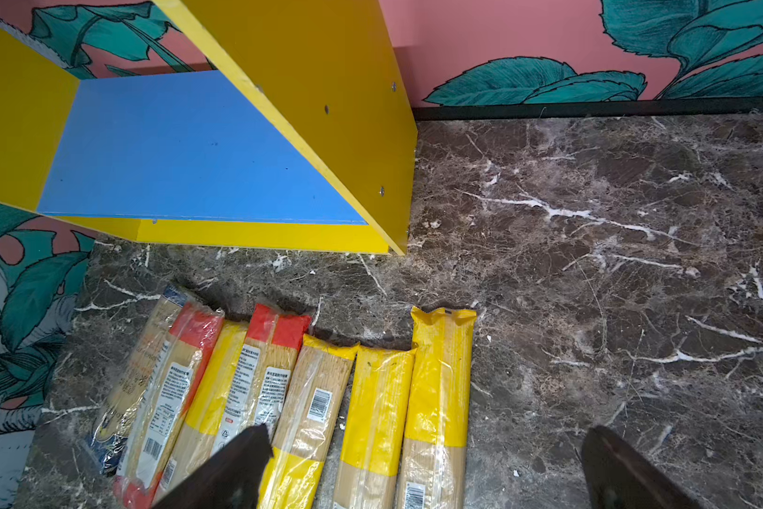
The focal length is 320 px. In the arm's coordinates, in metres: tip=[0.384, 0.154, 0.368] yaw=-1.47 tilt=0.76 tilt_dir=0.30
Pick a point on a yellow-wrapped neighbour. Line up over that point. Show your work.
Yellow-wrapped neighbour: at (376, 420)
Going straight down, the gripper lands at: (472, 376)
Offset right in the image ≈ -0.126 m
Offset up in the image ≈ -0.051 m
Image right, in the arm's axes = (cos(yaw), sin(yaw)) = (cos(-1.47), sin(-1.47)) = (0.101, -0.995)
Image up, in the arm's axes = (-sin(yaw), cos(yaw)) = (0.995, 0.101)
Move = offset right · image right + offset up · image up = -0.126 · (0.101, -0.995) + (-0.051) · (0.995, 0.101) = (-0.063, 0.120) m
Target = tip + move = (0.384, 0.154) + (-0.063, 0.120) = (0.321, 0.274) m
Distance to move = √((-0.063)² + 0.120²) = 0.136 m
Lined up already (within 0.02 m)? 0.136 ≥ 0.02, so no
